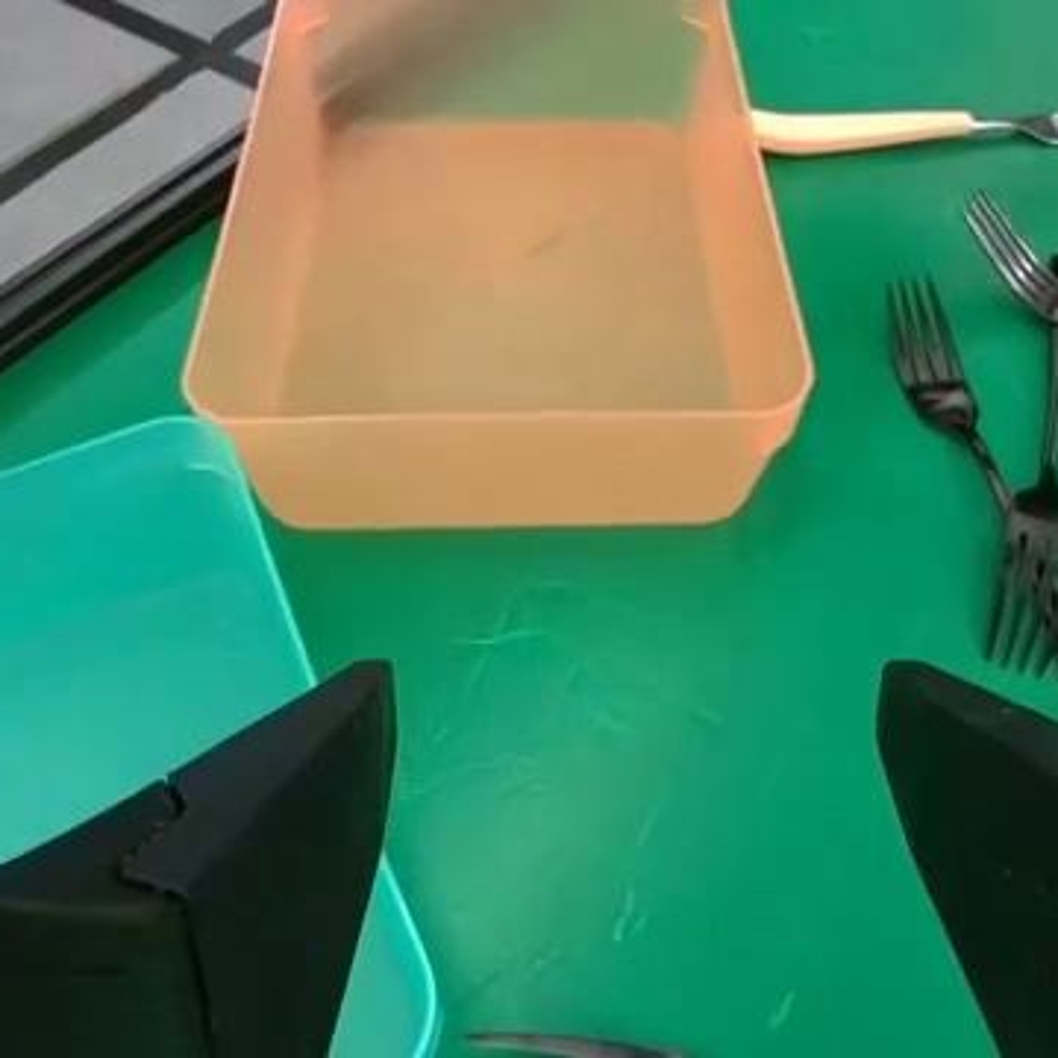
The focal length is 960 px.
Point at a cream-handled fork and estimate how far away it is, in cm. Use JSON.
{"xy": [792, 133], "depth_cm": 43.9}
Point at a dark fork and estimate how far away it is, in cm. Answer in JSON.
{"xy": [930, 368], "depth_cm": 36.5}
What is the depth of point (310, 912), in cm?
8.0
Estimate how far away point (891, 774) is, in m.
0.104
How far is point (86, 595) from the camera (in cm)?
30.2
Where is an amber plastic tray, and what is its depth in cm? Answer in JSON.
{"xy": [498, 351], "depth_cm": 37.4}
